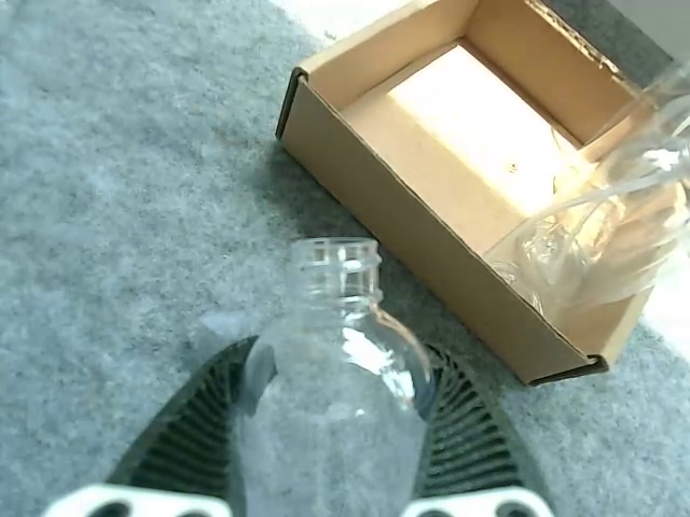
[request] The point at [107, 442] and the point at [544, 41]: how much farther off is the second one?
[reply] ~11.8 cm.
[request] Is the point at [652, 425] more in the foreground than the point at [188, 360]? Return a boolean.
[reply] False
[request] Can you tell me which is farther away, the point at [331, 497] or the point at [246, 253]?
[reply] The point at [246, 253].
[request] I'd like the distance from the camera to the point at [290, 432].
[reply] ~10.0 cm.
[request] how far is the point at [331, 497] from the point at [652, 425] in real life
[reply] ~17.4 cm.
